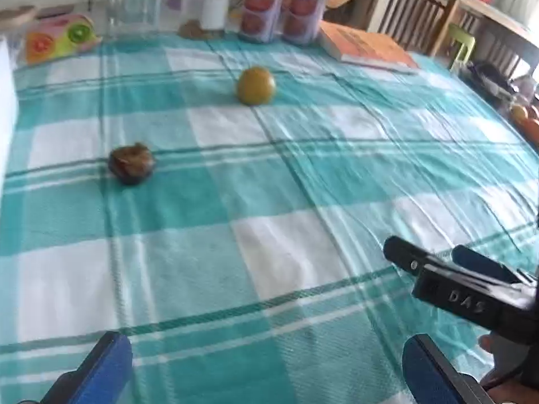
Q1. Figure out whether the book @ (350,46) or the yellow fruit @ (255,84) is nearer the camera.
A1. the yellow fruit

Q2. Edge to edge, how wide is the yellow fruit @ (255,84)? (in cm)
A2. 4.7 cm

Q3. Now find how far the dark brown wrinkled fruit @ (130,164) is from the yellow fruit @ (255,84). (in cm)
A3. 19.2 cm

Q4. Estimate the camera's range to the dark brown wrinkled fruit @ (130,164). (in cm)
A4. 28.1 cm

